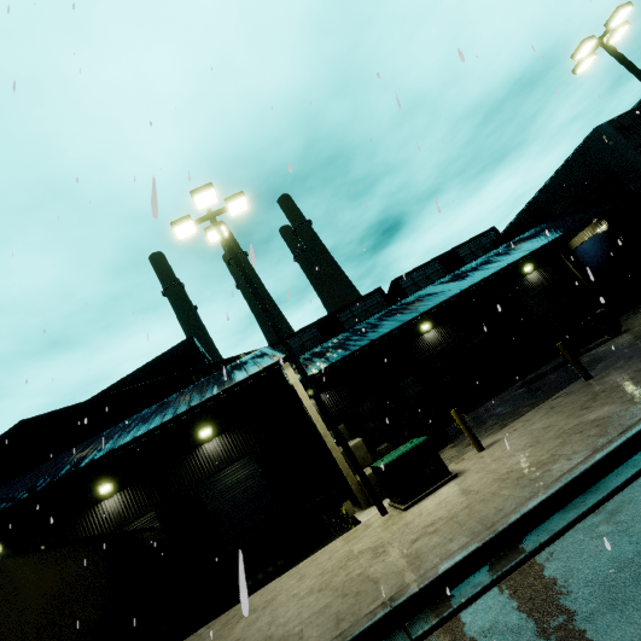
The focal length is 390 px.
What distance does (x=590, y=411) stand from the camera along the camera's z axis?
8.00m

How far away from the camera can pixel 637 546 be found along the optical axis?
12.7ft

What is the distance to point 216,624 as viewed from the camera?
8.35m

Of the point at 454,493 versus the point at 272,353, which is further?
the point at 272,353

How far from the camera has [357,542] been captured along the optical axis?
327 inches

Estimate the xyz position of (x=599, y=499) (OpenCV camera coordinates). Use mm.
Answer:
(3512, 2271, 4985)

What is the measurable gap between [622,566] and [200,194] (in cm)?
1112

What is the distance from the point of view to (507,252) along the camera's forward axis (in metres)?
26.6

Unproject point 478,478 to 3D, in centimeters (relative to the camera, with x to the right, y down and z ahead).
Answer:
(318, 322, 787)

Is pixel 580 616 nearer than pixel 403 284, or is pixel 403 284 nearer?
pixel 580 616

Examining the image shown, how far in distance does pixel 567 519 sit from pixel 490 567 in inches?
45.1

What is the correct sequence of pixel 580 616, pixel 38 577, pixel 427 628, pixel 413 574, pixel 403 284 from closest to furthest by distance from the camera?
pixel 580 616
pixel 427 628
pixel 413 574
pixel 38 577
pixel 403 284

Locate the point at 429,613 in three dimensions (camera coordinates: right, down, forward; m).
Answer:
(1.29, 3.53, 4.59)

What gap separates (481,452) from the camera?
32.3 ft

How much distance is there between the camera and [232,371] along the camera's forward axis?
16.8m

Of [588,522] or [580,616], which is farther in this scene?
[588,522]

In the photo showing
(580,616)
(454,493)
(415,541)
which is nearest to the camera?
(580,616)

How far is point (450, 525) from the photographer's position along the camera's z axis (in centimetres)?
628

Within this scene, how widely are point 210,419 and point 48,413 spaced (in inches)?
311

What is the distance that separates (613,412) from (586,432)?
731 mm

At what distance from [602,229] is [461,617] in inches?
1219

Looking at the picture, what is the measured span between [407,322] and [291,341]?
11.4 meters

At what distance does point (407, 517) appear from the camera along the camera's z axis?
26.4 ft
